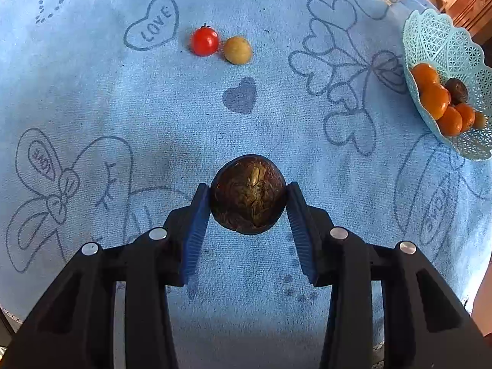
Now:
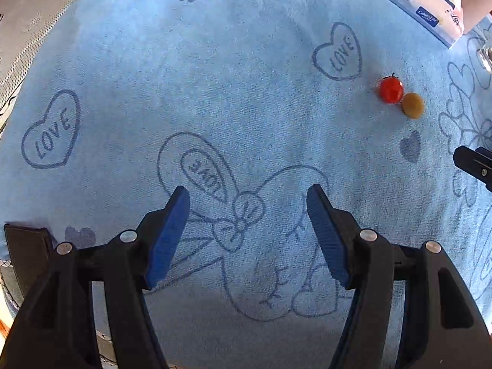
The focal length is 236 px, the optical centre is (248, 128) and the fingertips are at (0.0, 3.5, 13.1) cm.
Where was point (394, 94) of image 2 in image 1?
[206, 44]
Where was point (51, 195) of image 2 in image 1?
out of view
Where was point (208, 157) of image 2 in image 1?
[42, 144]
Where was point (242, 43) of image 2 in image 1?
[74, 42]
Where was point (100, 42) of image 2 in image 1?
out of view
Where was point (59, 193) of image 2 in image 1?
out of view
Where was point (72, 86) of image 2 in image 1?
out of view
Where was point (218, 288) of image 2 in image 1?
[58, 259]
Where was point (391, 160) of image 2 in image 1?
[208, 115]
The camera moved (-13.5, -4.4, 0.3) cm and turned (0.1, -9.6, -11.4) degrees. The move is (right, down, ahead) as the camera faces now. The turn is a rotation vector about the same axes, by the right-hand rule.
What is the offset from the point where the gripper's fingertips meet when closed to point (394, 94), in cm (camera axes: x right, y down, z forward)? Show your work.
Match in image 1: (206, 44)
Lens distortion: too large to triangulate
Depth ≈ 20.0 cm
Right of the camera ≈ 14.5 cm
Down from the camera ≈ -3.4 cm
Offset = (right, down, depth) − fingertips = (14.5, -3.4, 20.0) − (0.0, 3.5, 13.1) = (14.5, -6.9, 6.9) cm
Would the fingertips close on that exact spot? no
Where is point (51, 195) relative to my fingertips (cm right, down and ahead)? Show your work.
Match in image 1: out of view, so can't triangulate
Depth ≈ 15.1 cm
Right of the camera ≈ -17.7 cm
Down from the camera ≈ 6.0 cm
Offset = (right, down, depth) − fingertips = (-17.7, 6.0, 15.1) − (0.0, 3.5, 13.1) = (-17.7, 2.5, 2.0) cm
Would the fingertips close on that exact spot? no
